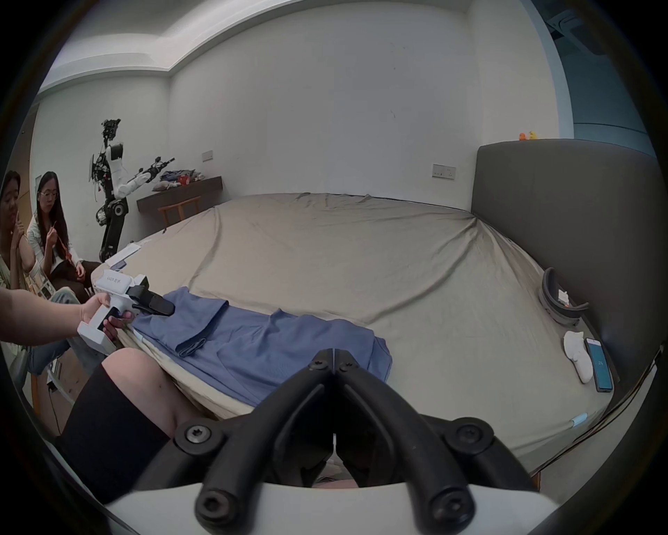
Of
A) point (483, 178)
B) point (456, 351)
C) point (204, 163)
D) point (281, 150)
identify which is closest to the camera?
point (456, 351)

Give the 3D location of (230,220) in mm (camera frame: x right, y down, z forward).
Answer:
(-565, -258, 959)

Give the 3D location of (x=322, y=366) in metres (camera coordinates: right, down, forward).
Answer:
(-0.005, 0.044, 0.082)

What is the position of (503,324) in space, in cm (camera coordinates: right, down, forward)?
(34.6, 11.5, 29.6)

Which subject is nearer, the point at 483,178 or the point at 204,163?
the point at 483,178

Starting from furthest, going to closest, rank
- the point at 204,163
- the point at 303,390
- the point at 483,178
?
the point at 204,163 → the point at 483,178 → the point at 303,390

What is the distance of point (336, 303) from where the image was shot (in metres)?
0.39

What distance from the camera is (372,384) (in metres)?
0.07

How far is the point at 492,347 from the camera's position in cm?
25.6

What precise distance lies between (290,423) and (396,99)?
1635 millimetres

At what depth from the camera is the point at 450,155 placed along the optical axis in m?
1.11

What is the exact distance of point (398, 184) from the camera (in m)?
1.33

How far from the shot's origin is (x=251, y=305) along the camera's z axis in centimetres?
37.4

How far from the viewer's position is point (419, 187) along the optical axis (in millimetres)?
1297

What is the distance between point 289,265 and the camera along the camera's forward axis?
0.52 meters

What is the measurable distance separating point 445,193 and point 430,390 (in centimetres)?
144.4

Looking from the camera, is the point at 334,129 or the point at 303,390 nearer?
the point at 303,390

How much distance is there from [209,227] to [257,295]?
0.71 m

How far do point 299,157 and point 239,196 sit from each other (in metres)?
0.69

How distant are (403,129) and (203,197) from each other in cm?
196.2

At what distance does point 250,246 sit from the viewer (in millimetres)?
633

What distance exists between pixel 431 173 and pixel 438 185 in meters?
0.11

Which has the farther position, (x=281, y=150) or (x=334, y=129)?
(x=281, y=150)
